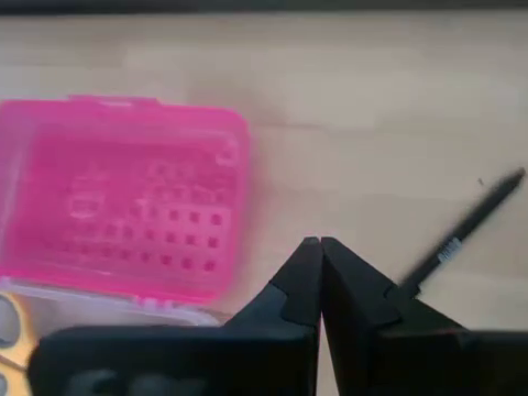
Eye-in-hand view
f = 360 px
To slide the yellow-handled scissors at (x=1, y=356) toward the centre of the photo, which side of it should you push on, left or right? Left
If you cropped inward from the right edge of this photo, which would be cut off first, the black pen at (x=448, y=246) or the yellow-handled scissors at (x=1, y=356)? The black pen
Reading the picture downward from its upper edge, which comes last, the black pen at (x=448, y=246) or the yellow-handled scissors at (x=1, y=356)? The yellow-handled scissors
To spot the black pen at (x=448, y=246) near the beginning of an edge-to-edge sweep of the photo, should the sweep begin at the left or right edge? Right
